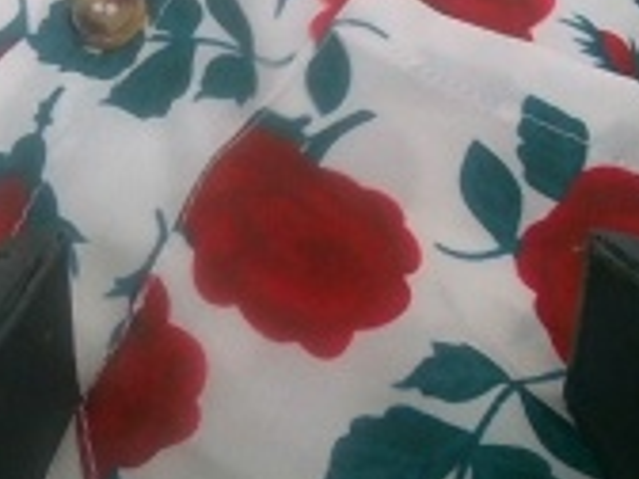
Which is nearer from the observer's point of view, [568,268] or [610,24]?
[568,268]

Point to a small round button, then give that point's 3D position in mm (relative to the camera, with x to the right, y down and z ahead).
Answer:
(108, 9), at (-38, -41, 143)

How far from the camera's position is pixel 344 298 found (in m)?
0.131

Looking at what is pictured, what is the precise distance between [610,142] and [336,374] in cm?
6.1

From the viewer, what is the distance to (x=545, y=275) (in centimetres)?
12.4

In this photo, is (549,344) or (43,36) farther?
(43,36)

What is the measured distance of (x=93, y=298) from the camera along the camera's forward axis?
0.110 metres

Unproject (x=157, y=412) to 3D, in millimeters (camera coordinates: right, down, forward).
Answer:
(-21, 22, 103)

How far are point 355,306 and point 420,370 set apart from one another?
14mm

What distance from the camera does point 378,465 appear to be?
0.121 metres

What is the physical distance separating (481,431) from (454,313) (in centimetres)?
2.0

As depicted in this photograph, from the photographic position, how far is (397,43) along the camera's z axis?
146mm

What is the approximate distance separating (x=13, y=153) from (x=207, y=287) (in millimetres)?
41

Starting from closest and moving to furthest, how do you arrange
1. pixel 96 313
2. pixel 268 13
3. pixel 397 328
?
pixel 96 313
pixel 397 328
pixel 268 13

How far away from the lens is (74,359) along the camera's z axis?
95mm

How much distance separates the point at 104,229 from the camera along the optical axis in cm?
12.8

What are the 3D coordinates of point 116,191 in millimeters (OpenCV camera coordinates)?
(-33, -8, 133)

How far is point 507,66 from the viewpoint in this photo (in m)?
0.145

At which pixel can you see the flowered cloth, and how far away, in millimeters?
(294, 233), 133 millimeters
